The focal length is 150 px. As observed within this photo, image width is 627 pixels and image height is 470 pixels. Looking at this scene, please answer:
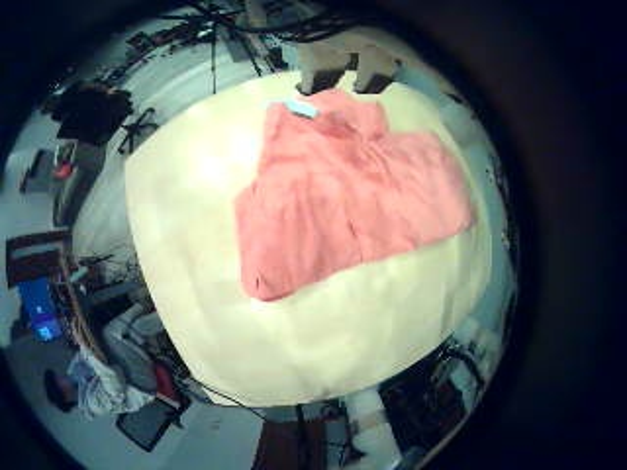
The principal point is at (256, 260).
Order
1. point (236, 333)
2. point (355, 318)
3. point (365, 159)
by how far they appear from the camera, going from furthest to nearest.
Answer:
point (236, 333) → point (355, 318) → point (365, 159)

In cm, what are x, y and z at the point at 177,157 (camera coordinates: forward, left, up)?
(23.5, 15.9, 21.0)

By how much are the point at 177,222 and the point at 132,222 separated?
15.6 centimetres

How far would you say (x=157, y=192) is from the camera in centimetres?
25.6

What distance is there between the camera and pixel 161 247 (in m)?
0.27

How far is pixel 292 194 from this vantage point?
17.2 centimetres

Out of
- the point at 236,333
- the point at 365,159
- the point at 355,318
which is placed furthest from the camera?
the point at 236,333

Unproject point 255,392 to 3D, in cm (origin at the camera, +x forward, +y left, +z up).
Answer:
(28.8, 0.1, -33.2)

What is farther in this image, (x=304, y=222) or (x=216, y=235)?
(x=216, y=235)

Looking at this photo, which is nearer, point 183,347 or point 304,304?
point 304,304

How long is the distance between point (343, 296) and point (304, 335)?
0.10 metres

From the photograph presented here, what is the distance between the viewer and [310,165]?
0.574ft

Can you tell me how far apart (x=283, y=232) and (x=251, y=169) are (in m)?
0.13

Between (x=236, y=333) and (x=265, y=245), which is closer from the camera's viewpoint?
(x=265, y=245)

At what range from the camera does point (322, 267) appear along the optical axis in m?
0.18

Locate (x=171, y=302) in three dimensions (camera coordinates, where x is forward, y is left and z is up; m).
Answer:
(0.289, 0.186, -0.093)

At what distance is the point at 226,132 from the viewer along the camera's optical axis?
209 millimetres

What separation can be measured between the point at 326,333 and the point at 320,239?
0.568 feet

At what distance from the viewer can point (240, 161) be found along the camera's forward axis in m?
0.21

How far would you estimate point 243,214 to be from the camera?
20.4 cm

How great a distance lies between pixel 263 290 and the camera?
180 millimetres

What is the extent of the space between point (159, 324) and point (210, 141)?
1.11 meters

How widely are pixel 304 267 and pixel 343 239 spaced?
2.67 inches
